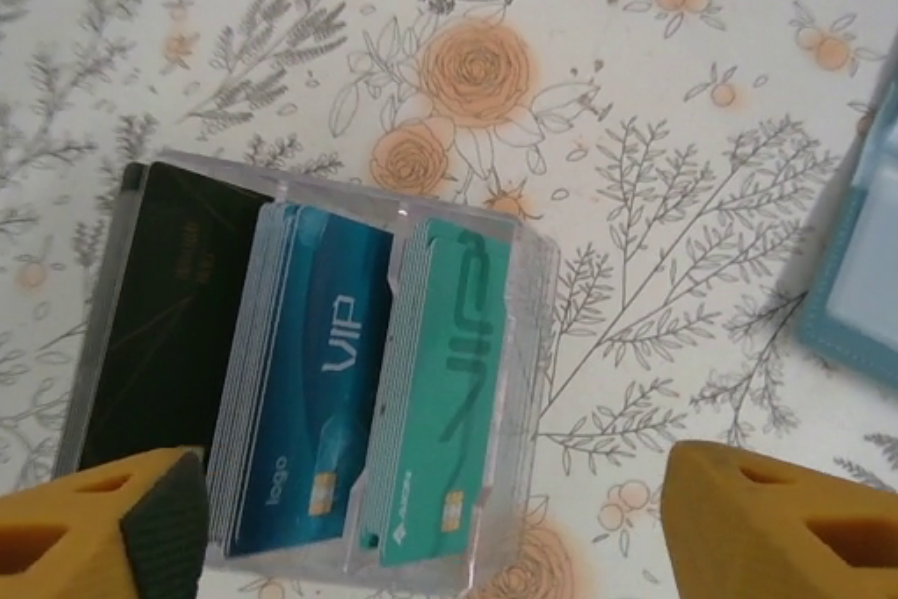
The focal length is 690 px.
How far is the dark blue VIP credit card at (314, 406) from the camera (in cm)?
18.1
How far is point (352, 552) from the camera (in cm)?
17.8
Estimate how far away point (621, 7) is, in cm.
25.4
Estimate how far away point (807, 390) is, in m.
0.228
